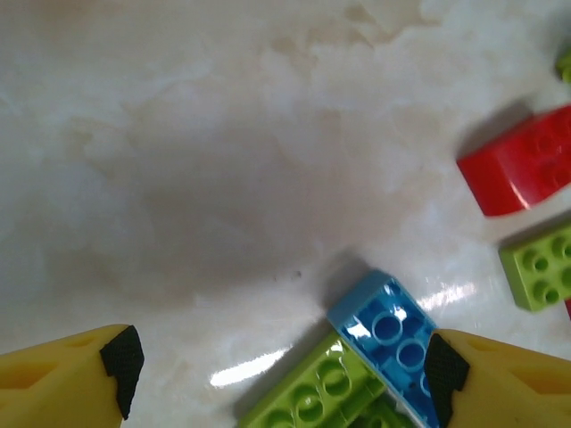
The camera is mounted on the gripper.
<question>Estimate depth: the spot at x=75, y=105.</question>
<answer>145 millimeters</answer>
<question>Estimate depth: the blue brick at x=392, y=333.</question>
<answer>145 millimeters</answer>
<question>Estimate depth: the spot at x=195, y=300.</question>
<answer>155 millimeters</answer>
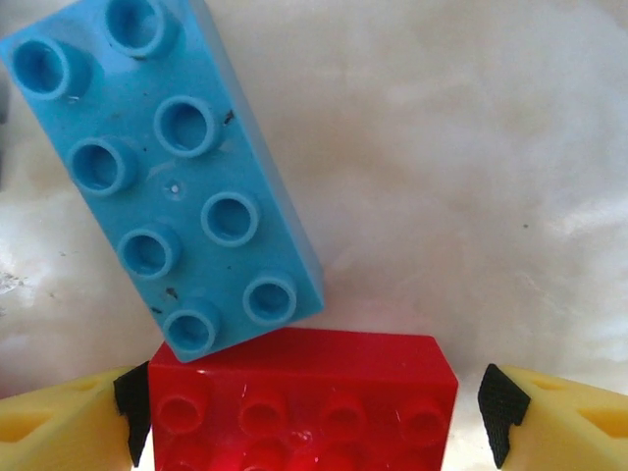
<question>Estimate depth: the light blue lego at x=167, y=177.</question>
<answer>66 millimeters</answer>
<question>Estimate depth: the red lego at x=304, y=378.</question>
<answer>77 millimeters</answer>
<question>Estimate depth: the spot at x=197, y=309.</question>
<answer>70 millimeters</answer>
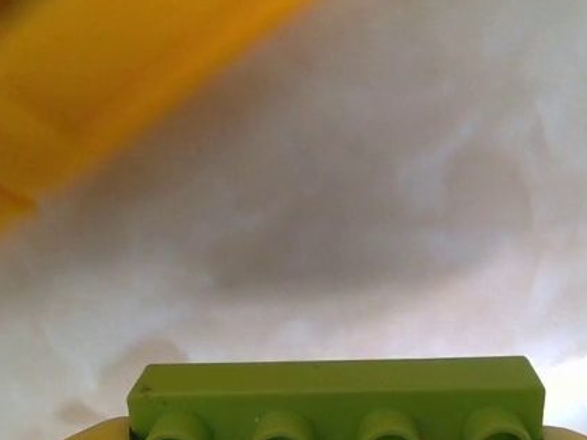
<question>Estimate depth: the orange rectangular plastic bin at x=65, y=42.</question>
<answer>96 millimeters</answer>
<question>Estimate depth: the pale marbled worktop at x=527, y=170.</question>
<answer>133 millimeters</answer>
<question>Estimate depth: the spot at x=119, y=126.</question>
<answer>107 millimeters</answer>
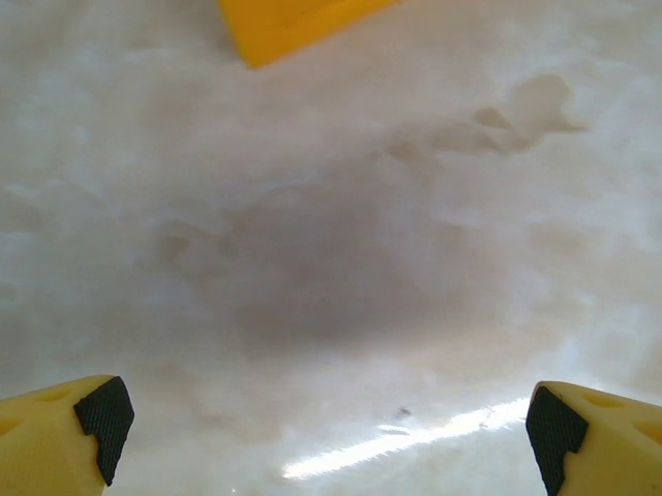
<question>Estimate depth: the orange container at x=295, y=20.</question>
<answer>126 millimeters</answer>
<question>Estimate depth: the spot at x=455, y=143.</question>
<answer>159 millimeters</answer>
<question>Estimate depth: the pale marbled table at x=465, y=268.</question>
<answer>159 millimeters</answer>
